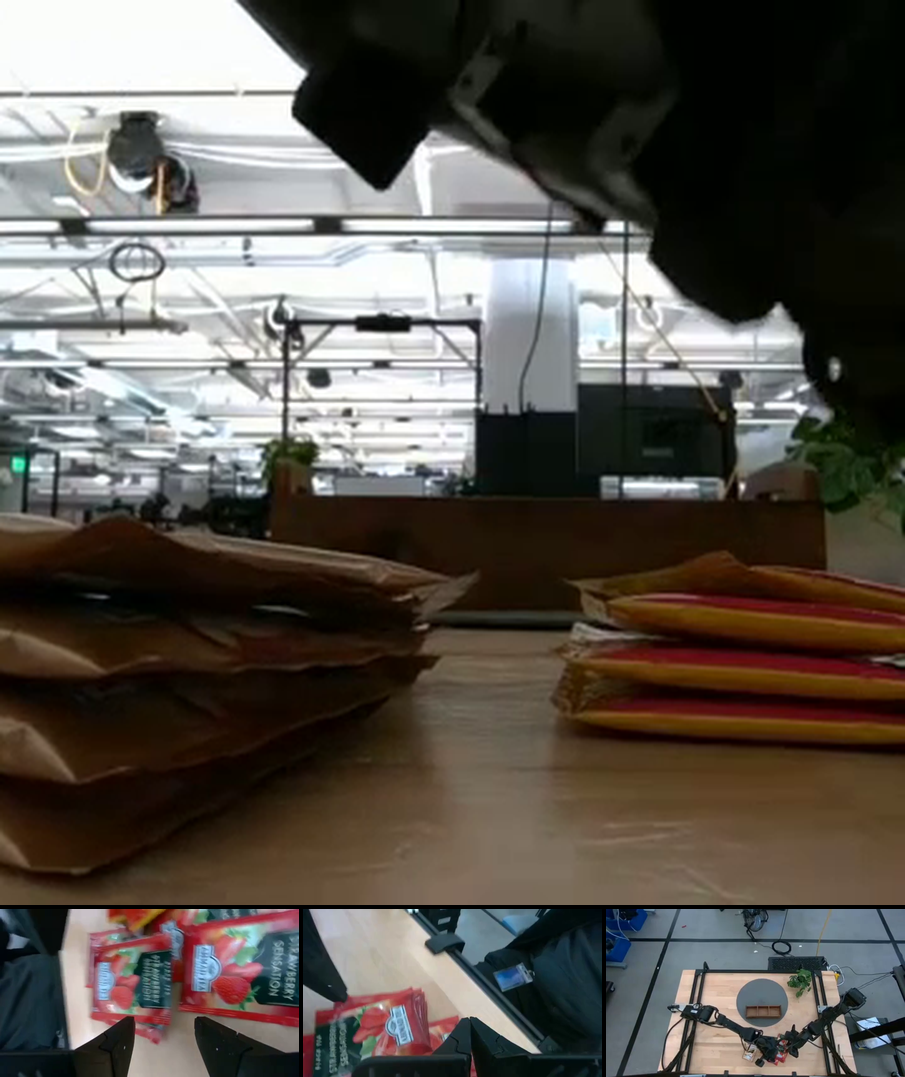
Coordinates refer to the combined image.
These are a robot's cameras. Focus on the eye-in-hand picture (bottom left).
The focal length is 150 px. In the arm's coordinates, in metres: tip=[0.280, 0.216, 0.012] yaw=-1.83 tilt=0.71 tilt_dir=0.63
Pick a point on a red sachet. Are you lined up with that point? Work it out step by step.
Red sachet: at (133, 984)
Where the gripper would land if lowered straight down: (165, 1019)
Error right in the image ≈ -0.028 m
Error up in the image ≈ 0.027 m
Image right, in the arm's axes = (cos(yaw), sin(yaw)) = (cos(-1.83), sin(-1.83)) = (-0.256, -0.967)
Image up, in the arm's axes = (-sin(yaw), cos(yaw)) = (0.967, -0.256)
Move = error right * image right + error up * image up = -0.028 * (-0.256, -0.967) + 0.027 * (0.967, -0.256) = (0.033, 0.020) m
New position = tip + move = (0.280, 0.216) + (0.033, 0.020) = (0.313, 0.236) m
Length of the move = sqrt(0.033^2 + 0.020^2) = 0.039 m
Lined up (within 0.02 m)? 0.039 >= 0.02, so no
